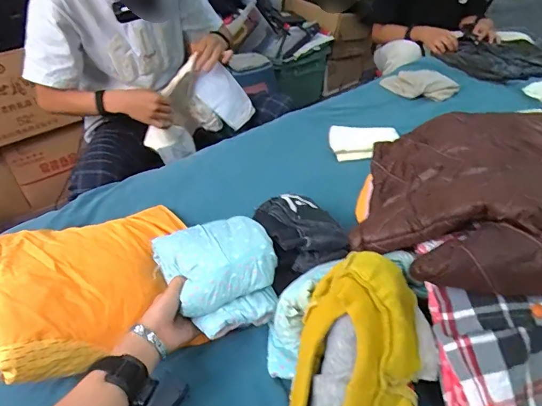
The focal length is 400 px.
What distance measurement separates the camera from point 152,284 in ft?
1.955

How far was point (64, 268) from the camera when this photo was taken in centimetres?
54.8

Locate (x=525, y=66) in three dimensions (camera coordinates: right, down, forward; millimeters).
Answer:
(828, -444, 1303)

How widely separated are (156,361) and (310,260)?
0.256 metres

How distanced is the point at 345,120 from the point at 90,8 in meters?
0.786

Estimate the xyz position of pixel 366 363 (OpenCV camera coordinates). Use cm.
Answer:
(9.6, 16.1, 40.1)

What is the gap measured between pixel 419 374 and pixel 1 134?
1.489 metres

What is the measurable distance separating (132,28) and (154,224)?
25.92 inches

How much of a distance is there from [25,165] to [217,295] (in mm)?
1311

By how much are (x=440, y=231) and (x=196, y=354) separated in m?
0.370

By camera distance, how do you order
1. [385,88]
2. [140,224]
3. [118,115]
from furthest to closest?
[385,88] > [118,115] > [140,224]

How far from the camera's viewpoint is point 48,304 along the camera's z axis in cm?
49.4

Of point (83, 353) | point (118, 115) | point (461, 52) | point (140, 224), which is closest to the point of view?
point (83, 353)

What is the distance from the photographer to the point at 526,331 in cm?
43.5

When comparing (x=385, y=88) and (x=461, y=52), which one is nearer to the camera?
(x=385, y=88)

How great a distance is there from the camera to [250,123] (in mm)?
1167

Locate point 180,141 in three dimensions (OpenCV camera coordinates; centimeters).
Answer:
(-26.5, -17.9, 116.4)

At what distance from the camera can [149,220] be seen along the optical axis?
760mm

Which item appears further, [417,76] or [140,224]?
[417,76]

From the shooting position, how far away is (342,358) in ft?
1.395

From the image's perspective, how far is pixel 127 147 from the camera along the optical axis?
3.736 ft

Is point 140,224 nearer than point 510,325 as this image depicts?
No

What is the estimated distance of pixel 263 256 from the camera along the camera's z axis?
0.568 m
